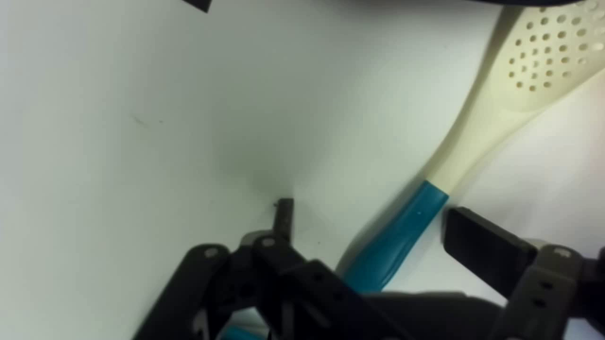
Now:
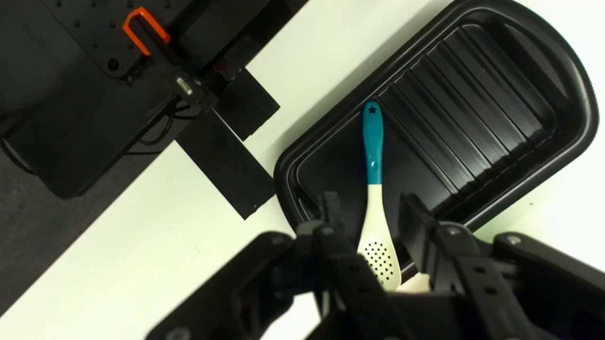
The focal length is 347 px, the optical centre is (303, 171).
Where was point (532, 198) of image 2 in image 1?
out of view
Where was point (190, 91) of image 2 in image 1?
out of view
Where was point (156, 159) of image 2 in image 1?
out of view
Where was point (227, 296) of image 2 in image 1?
on the gripper
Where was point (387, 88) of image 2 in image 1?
out of view
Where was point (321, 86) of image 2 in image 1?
out of view
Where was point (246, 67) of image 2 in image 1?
out of view
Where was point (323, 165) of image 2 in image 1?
out of view
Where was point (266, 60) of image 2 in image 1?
out of view
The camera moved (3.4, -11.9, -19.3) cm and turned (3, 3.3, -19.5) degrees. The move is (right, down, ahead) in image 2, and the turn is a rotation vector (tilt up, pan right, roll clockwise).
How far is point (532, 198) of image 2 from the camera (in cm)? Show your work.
Same point in image 1: out of view, so can't triangulate
Depth ≈ 30.7 cm
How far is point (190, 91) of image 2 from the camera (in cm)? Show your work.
Same point in image 1: out of view, so can't triangulate
Depth ≈ 28.4 cm
